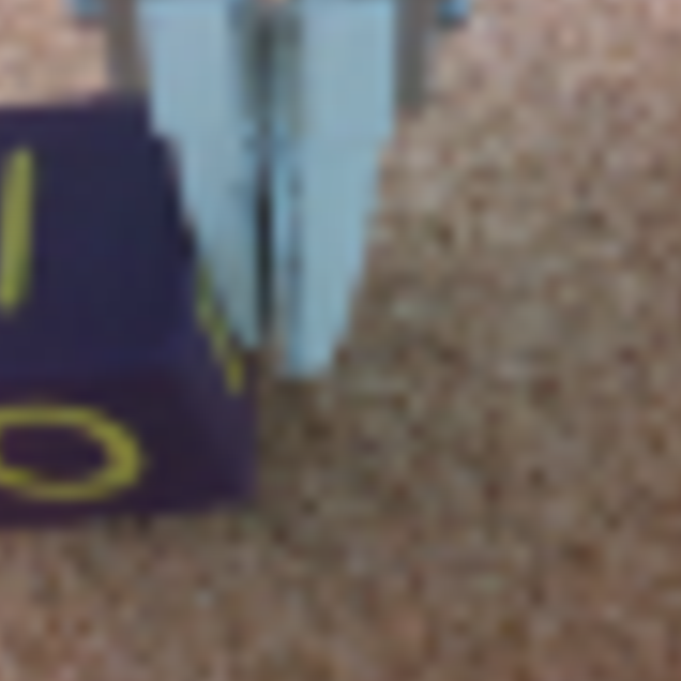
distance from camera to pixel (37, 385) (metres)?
about 0.150 m
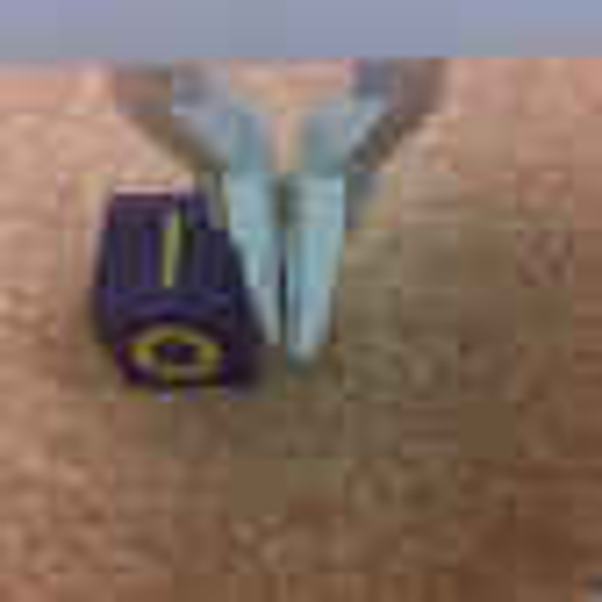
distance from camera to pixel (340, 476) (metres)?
about 0.182 m
